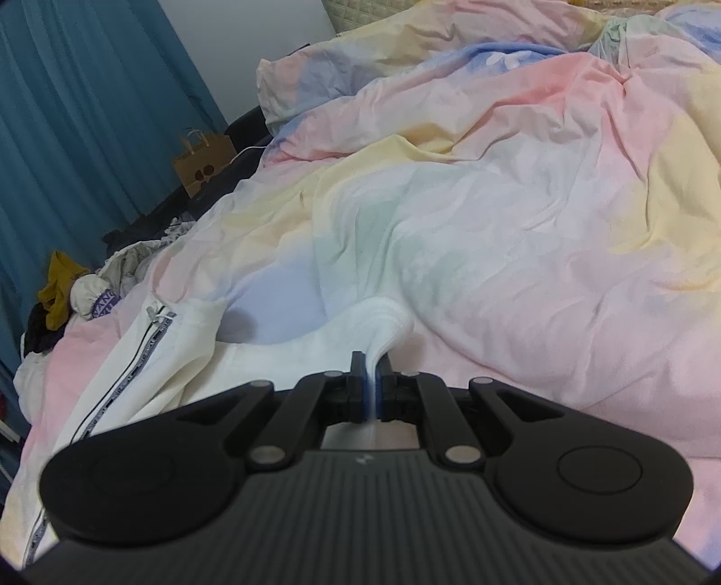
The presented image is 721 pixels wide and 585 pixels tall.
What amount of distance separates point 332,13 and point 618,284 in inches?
45.64

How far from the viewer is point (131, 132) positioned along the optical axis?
120.1 cm

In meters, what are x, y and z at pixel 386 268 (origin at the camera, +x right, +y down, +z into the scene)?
(0.016, -0.010, 0.270)

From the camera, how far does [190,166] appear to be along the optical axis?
1.279 meters

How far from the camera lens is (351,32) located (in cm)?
60.8

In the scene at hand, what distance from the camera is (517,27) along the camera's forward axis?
39.2cm

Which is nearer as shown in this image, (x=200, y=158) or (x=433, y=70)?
(x=433, y=70)

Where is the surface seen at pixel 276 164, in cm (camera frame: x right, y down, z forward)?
(-19.6, -25.2, 67.8)

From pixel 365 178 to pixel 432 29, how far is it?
1.395ft

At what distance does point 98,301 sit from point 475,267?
1.049 metres

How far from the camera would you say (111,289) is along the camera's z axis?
0.822m

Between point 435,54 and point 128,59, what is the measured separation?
1.592 meters

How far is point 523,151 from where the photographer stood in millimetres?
316

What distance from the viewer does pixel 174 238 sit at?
110.2cm

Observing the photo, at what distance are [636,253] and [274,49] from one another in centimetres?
152.8

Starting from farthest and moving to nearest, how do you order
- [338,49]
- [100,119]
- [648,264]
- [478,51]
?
[100,119] > [338,49] > [478,51] > [648,264]

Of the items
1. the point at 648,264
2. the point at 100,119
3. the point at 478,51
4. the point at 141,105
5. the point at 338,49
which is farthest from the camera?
the point at 141,105

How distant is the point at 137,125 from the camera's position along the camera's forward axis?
122.0 centimetres

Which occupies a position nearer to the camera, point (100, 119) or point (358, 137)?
point (358, 137)

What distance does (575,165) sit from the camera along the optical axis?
0.263 metres

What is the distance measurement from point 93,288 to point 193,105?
1195mm

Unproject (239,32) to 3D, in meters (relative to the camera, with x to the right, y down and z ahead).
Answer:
(-0.592, -1.150, 1.145)

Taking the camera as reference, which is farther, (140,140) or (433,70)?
(140,140)
